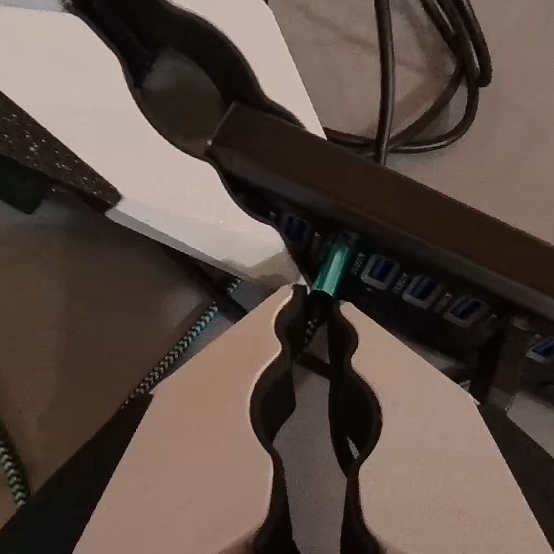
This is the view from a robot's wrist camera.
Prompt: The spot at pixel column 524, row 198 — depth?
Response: approx. 0.229 m

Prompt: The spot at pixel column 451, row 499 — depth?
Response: approx. 0.071 m

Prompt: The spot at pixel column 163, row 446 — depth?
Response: approx. 0.085 m

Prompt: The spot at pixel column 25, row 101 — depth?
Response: approx. 0.120 m

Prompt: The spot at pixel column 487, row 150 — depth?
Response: approx. 0.238 m

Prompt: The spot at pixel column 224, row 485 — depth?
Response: approx. 0.076 m

